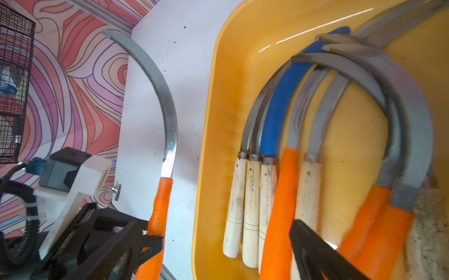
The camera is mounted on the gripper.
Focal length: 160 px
[request] Determine whether the blue blade at [292, 77] is positioned to the right of the gripper in the frame. (Y/N)
[reply] Y
[request] Where is the shallow yellow plastic tray at [269, 29] left-right relative to the gripper fingers, and how far?
[reply] Laterally, the shallow yellow plastic tray at [269, 29] lies away from the gripper tips by 6.8 cm right.
[request] In camera terms, does the TCP go up or down to point at the blue blade at [292, 77]?
[reply] In the camera picture, the jaws need to travel toward the blue blade at [292, 77] by going up.
